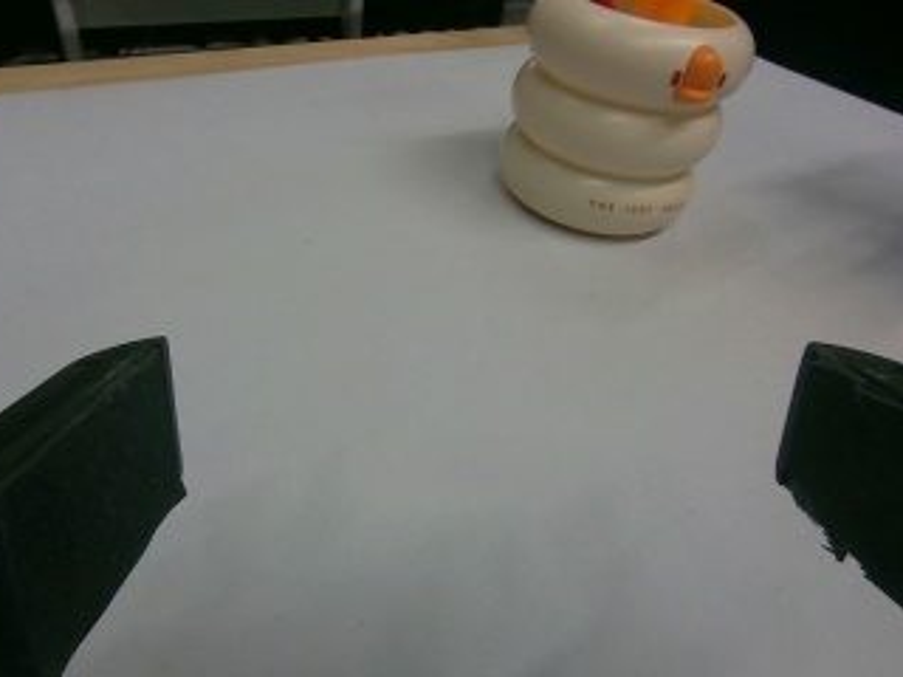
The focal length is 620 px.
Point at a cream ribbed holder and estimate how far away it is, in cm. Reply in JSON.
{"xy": [625, 80], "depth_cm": 25.5}
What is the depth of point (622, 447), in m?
0.210
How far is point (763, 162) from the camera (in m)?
0.412
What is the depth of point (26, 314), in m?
0.219
